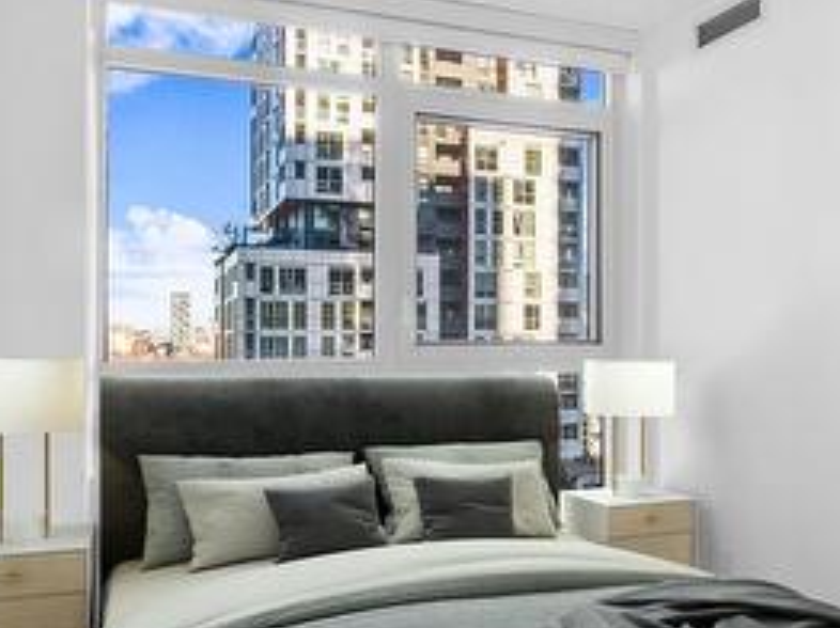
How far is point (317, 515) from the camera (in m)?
2.926
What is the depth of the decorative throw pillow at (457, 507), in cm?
313.3
